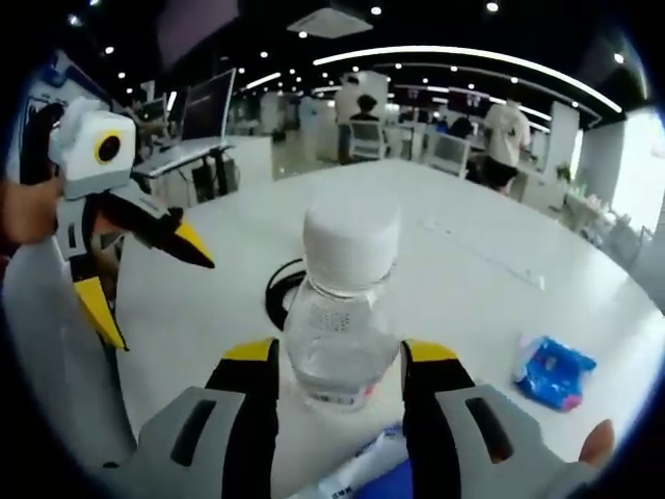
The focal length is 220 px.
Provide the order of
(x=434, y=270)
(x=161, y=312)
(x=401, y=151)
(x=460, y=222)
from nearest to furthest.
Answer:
(x=161, y=312)
(x=434, y=270)
(x=460, y=222)
(x=401, y=151)

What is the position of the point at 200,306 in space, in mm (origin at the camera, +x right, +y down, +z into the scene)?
(-178, 79, 240)

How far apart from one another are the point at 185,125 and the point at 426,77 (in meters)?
5.030

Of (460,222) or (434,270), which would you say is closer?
(434,270)

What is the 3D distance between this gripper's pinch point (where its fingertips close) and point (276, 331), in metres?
0.129

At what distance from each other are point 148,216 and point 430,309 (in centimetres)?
32.6

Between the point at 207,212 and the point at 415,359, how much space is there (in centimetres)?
54.3

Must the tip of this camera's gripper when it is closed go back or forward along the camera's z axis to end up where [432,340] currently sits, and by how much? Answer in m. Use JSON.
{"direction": "forward", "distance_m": 0.087}

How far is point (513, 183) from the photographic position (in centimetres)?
206.6

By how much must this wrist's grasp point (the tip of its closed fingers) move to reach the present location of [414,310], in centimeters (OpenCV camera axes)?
(8.4, 2.5, 12.6)

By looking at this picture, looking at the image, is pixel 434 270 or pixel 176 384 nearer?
pixel 176 384

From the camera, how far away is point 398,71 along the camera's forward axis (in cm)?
364.1

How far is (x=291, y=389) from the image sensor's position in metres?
0.168

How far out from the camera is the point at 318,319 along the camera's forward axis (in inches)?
3.29

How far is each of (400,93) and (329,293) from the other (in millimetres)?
3762

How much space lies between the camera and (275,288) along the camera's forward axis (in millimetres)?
267

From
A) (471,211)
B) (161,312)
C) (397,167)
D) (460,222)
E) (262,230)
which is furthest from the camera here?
(397,167)

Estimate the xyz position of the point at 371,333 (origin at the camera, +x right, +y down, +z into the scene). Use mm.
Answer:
(14, 35, 83)

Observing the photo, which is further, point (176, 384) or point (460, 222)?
point (460, 222)

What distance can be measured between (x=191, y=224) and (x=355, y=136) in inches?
106.08

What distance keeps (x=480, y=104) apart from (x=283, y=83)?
4223 millimetres

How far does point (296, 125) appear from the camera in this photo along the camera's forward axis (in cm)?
401.7

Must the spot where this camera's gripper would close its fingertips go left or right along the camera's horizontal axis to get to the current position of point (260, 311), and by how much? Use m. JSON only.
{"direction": "left", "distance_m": 0.104}

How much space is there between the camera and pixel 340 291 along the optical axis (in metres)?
0.078

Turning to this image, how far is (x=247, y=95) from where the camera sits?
12.679ft

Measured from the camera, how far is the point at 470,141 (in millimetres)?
1788

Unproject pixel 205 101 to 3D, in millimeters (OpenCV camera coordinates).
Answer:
(-447, -487, 529)
